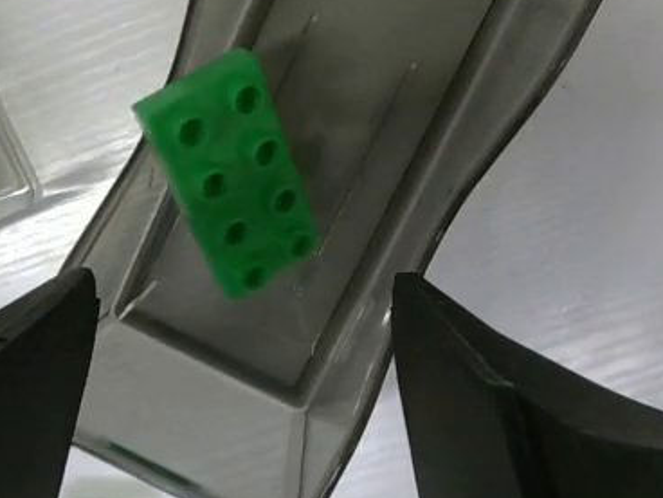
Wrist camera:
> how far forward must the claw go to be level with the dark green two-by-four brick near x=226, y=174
2.4 centimetres.
